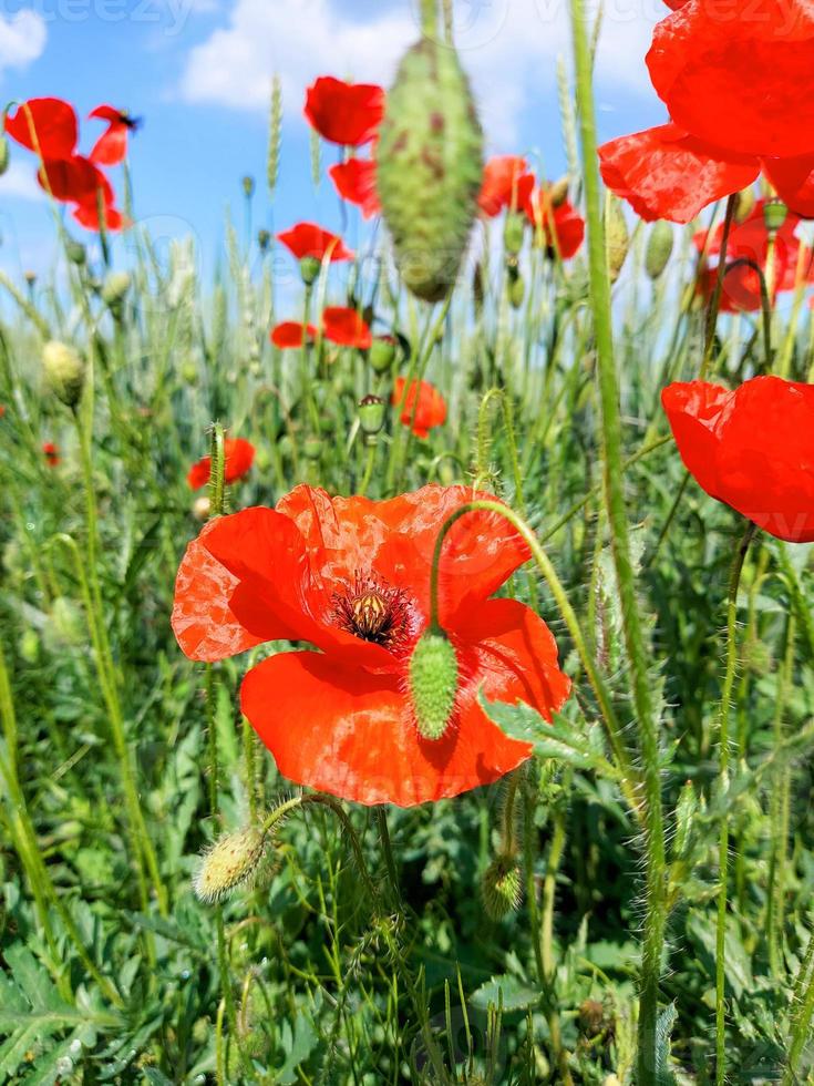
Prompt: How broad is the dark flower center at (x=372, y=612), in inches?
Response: About 0.7 in.

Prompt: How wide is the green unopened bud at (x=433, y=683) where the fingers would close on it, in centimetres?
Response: About 0.7 cm.

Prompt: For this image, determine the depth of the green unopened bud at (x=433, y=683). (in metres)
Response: About 0.207 m.

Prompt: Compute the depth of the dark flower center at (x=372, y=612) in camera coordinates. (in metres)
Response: About 0.268 m.

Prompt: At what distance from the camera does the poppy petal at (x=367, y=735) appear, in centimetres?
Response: About 22.3 cm.

